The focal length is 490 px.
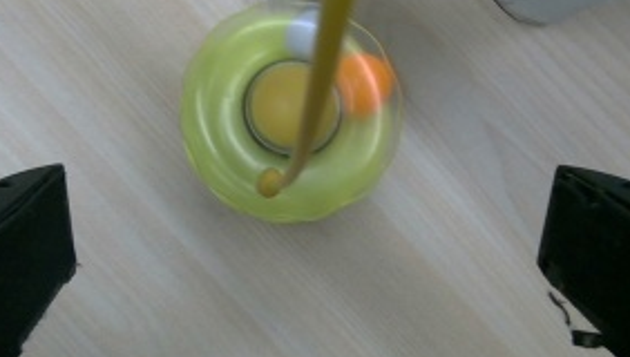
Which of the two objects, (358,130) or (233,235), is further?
(233,235)

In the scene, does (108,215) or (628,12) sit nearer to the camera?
(108,215)

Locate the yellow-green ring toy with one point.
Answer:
(289,112)

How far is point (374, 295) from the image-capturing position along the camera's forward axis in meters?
0.242

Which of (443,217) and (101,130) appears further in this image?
(443,217)

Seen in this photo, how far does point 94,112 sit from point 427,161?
0.536 feet

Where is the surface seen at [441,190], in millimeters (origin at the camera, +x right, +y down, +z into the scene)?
(61, 6, 248)

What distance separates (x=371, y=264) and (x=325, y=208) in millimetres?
58

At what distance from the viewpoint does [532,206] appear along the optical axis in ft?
0.837

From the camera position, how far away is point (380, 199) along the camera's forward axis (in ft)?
0.796

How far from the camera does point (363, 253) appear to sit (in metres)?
0.241

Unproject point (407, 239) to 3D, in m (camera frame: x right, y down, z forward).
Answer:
(0.044, 0.030, 0.245)

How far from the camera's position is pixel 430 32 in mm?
247

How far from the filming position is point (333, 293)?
23.9 cm

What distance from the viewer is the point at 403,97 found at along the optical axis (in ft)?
0.803

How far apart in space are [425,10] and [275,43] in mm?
103

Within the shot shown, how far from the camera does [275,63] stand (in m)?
0.180

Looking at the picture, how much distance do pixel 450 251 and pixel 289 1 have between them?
0.146m
